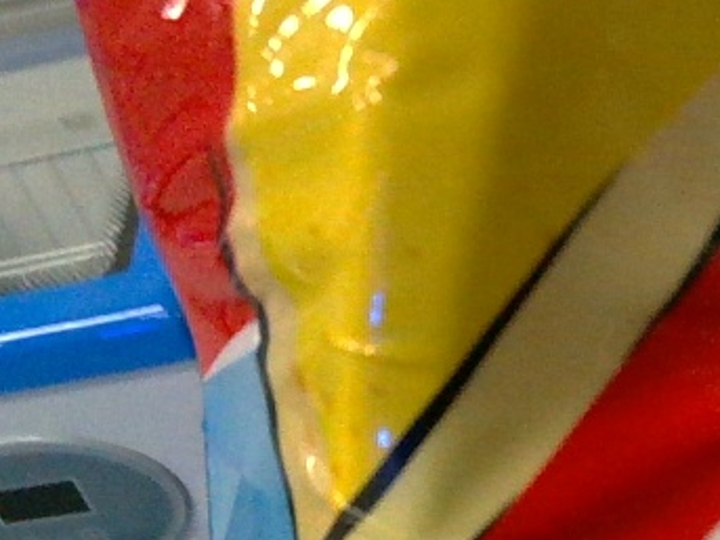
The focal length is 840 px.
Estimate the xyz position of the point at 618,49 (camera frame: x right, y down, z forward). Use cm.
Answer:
(1.9, -1.6, 6.0)

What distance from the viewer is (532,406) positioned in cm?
6.4

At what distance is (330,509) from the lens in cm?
6.6

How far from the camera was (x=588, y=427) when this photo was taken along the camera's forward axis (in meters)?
0.064

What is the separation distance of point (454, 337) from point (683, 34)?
0.029m

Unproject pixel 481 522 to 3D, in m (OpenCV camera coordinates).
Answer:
(0.009, 0.019, 0.063)

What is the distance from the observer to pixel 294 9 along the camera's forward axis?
64 mm

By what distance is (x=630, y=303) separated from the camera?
64mm

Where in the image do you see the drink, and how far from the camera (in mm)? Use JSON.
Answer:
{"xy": [567, 274], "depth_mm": 63}

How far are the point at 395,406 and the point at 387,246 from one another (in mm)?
12

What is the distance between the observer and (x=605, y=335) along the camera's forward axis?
0.064m

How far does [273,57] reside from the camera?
65 mm

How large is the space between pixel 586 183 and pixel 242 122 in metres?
0.027

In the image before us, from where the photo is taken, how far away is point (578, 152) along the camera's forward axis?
6.1 cm
